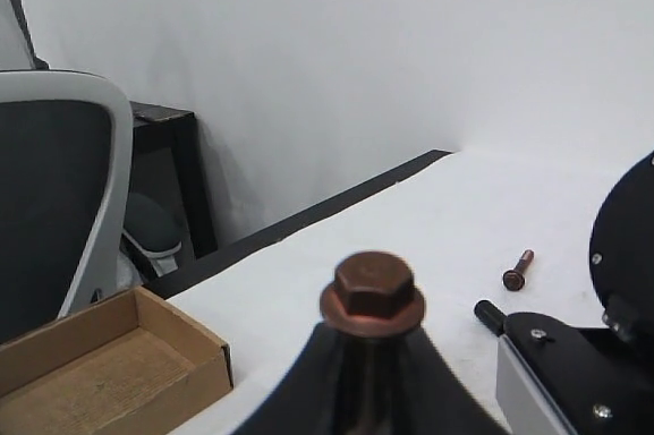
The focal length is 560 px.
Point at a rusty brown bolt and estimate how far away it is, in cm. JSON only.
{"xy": [374, 300], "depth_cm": 9.4}
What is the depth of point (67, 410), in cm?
43.0
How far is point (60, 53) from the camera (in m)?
1.916
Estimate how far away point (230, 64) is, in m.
1.235
